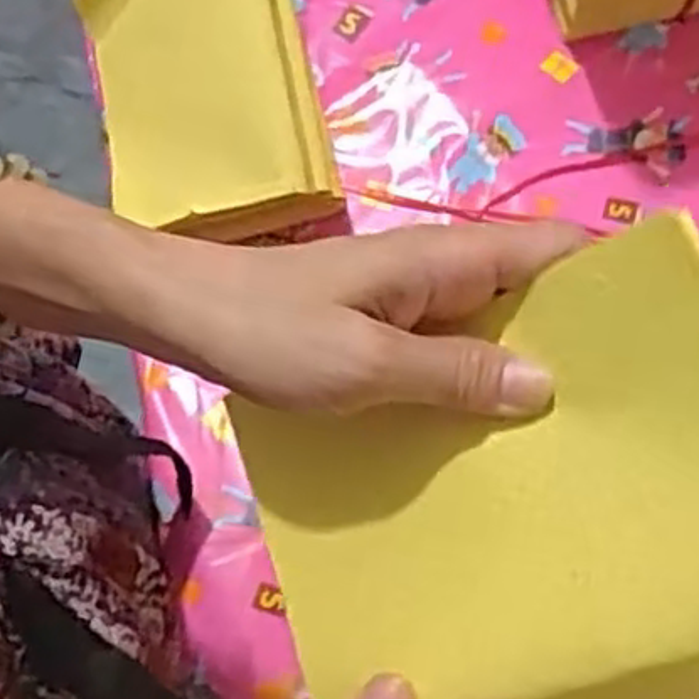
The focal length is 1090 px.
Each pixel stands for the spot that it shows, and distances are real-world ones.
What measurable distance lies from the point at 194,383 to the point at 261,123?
155 mm

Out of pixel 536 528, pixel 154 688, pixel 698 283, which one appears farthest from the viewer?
pixel 154 688

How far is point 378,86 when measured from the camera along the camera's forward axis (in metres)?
0.70

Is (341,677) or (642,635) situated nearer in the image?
(642,635)

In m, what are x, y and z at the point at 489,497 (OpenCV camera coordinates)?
(0.042, 0.044, 0.330)

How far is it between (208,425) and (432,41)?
28.9 cm

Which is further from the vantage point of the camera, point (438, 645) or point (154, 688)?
point (154, 688)

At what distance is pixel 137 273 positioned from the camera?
1.039ft

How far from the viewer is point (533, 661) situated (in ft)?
1.04

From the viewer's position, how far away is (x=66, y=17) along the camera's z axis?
1531mm

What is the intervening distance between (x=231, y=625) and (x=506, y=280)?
35.2 cm

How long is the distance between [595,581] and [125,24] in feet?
1.60

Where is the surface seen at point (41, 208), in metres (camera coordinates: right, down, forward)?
(-0.095, -0.044, 0.336)

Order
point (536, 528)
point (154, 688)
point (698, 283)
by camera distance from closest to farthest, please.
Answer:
point (698, 283) → point (536, 528) → point (154, 688)

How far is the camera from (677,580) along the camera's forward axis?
0.30 m

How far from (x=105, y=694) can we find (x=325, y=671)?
0.13m

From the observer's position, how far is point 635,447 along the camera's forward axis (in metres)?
0.31

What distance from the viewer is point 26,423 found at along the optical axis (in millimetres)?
476

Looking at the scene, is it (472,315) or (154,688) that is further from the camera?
(154,688)

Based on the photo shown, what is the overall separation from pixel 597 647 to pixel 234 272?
147mm

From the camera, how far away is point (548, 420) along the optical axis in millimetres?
321

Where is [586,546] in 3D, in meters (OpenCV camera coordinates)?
(0.068, 0.056, 0.313)

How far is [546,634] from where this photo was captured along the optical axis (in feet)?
1.04
